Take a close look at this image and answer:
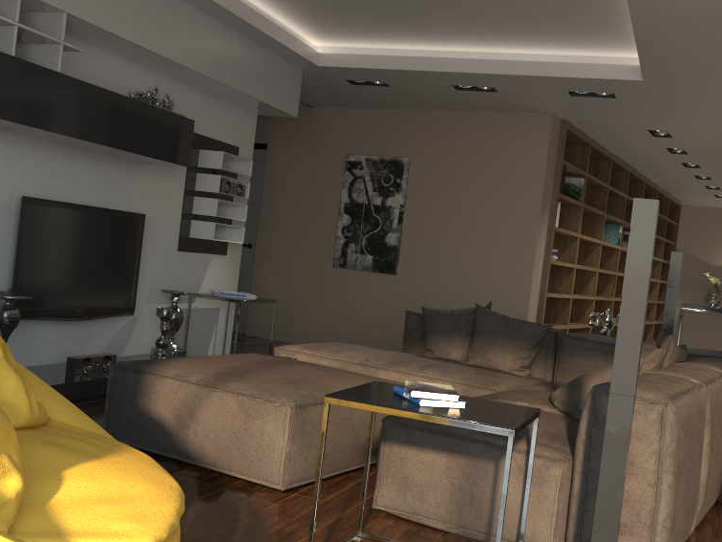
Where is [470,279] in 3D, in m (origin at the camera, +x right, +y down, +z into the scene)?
(1.04, 0.08, 7.92)

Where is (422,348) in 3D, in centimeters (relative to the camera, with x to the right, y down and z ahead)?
(40, 51, 548)

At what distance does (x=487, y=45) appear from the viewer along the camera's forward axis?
6291 mm

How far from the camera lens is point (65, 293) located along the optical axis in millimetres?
5164

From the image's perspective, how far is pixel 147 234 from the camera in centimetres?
606

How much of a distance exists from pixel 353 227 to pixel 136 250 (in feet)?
10.4

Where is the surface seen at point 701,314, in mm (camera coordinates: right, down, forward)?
(5644, 712, 13626)

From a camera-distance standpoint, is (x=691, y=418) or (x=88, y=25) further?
(x=88, y=25)

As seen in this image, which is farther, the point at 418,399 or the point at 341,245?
the point at 341,245

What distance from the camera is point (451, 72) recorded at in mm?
6498

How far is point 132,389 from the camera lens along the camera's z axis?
383 centimetres

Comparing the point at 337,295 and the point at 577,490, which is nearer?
the point at 577,490

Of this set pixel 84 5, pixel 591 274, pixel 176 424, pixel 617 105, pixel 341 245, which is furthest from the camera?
pixel 591 274

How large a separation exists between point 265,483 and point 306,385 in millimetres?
465

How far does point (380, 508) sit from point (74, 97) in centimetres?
286

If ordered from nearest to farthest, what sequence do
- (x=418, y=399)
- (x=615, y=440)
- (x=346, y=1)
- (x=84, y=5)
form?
(x=615, y=440)
(x=418, y=399)
(x=84, y=5)
(x=346, y=1)

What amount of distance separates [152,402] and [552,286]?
5816 millimetres

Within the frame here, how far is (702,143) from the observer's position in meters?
8.10

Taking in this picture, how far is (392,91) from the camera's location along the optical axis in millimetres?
7536

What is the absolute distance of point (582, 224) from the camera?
31.3 ft

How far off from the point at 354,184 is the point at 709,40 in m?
4.33

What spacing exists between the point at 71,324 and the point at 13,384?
3328mm

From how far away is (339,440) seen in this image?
3664mm
